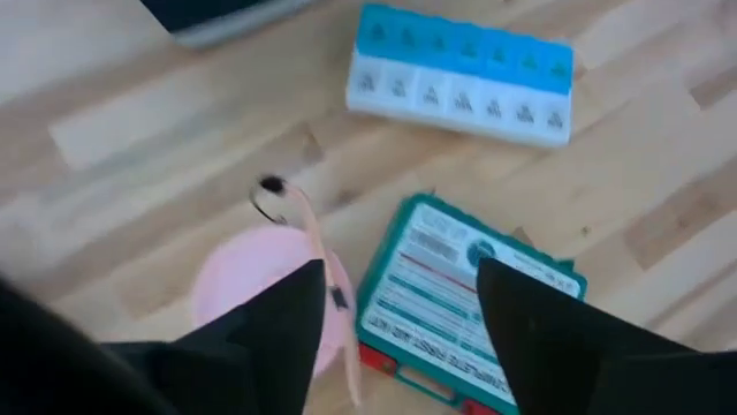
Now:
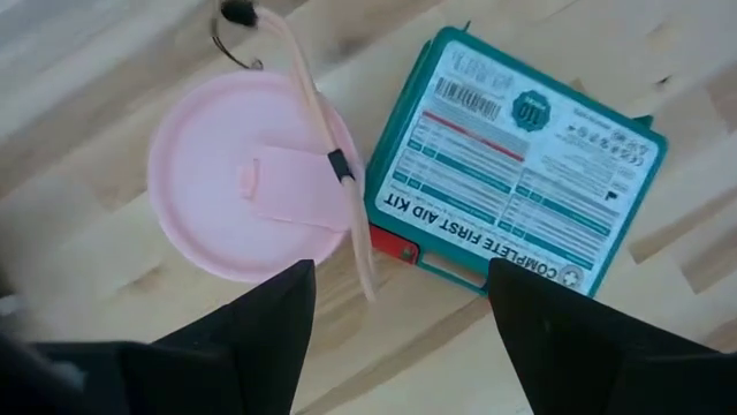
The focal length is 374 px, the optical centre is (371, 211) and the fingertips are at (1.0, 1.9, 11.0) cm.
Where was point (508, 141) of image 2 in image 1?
[465, 277]
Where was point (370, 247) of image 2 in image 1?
[358, 362]
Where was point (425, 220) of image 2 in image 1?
[402, 339]
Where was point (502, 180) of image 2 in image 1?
[461, 308]
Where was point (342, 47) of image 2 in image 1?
[341, 198]
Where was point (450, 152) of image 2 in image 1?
[421, 285]
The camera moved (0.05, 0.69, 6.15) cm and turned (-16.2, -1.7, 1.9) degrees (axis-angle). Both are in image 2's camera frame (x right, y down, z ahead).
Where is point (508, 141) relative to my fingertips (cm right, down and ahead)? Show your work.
Match in image 1: (465, 277)
Lens distortion: small
With the camera's turn undone = (465, 277) rotated by (16.2, 1.7, -1.9) degrees = (476, 167)
Parallax in x = 476 - 508 = -32 px
Pixels from centre = 476 - 371 = 105 px
Depth = (focal length * move right - pixels from centre * move ahead) / parallax = (374 * 0.05 - 105 * 6.15) / (-32) = (18.7 - 645.75) / (-32) = -627.05 / (-32) = 19.6 cm
Right of the camera = (x - centre x) * depth / focal length = (508 - 371) * 19.6 / 374 = 7.2 cm
Down from the camera = (y - centre y) * depth / focal length = (141 - 211) * 19.6 / 374 = -3.7 cm
From the fingertips = (right, down, depth) - fingertips = (7.2, -3.7, 19.6) - (1.0, 1.9, 11.0) = (6.2, -5.6, 8.6) cm
Is that point where the fingertips would close? no
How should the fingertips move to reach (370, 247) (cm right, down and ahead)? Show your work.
Match in image 1: (358, 362)
Lens distortion: small
With the camera's turn undone = (358, 362) rotated by (16.2, 1.7, -1.9) degrees = (373, 249)
Parallax in x = 373 - 370 = 3 px, too small to triangulate
Estimated depth ≈ 16.5 cm
Right of the camera = (x - centre x) * depth / focal length = (370 - 371) * 16.5 / 374 = 0.0 cm
Down from the camera = (y - centre y) * depth / focal length = (247 - 211) * 16.5 / 374 = 1.6 cm
From the fingertips = (right, down, depth) - fingertips = (0.0, 1.6, 16.5) - (1.0, 1.9, 11.0) = (-1.0, -0.3, 5.5) cm
Is that point where the fingertips would close? no
